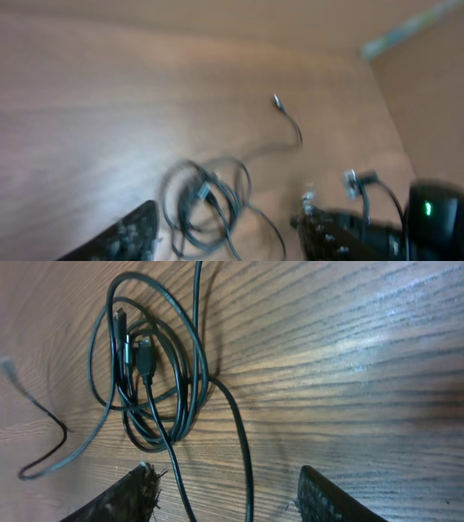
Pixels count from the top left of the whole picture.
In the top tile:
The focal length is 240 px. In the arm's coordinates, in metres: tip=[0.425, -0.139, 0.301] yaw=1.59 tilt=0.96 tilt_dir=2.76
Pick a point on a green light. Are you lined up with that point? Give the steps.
Green light: pixel (428, 210)
Spot straight below the gripper: (127, 225)
Error right in the picture: about 0.315 m
Error up in the picture: about 0.017 m
Picture right, in the arm's axes = (cos(yaw), sin(yaw)) = (cos(1.59), sin(1.59)) = (-0.019, 1.000)
Picture up, in the arm's axes = (-sin(yaw), cos(yaw)) = (-1.000, -0.019)
Move = error right * picture right + error up * picture up = 0.315 * (-0.019, 1.000) + 0.017 * (-1.000, -0.019) = (-0.023, 0.315) m
New position = tip + move = (0.425, -0.139) + (-0.023, 0.315) = (0.402, 0.176) m
Distance to move = sqrt((-0.023)^2 + 0.315^2) = 0.316 m
Lined up (within 0.02 m)? 0.316 >= 0.02, so no
